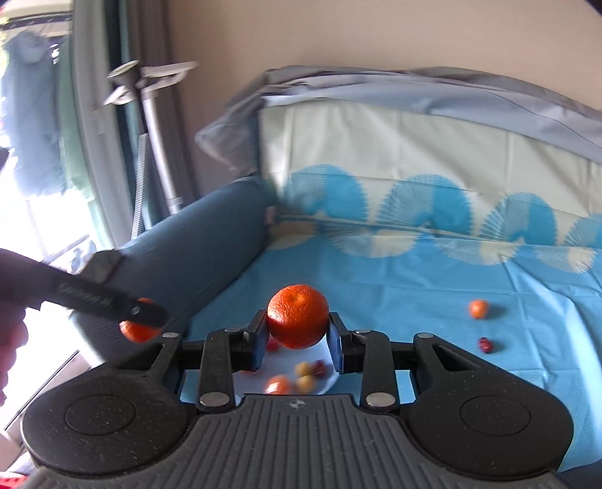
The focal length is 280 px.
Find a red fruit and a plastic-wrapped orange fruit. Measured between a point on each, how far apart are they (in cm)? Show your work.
Red fruit: pixel (485, 345), depth ~ 37.1 cm
Plastic-wrapped orange fruit: pixel (297, 311), depth ~ 12.1 cm
Gap in the image plane ~ 33.3 cm
Depth gap = 37.1 - 12.1 = 25.0 cm
Distance = sqrt(gap in the image plane**2 + depth gap**2) = sqrt(33.3**2 + 25.0**2) = 41.6 cm
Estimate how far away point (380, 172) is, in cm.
70.3
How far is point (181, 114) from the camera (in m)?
1.014
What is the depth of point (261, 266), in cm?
70.0
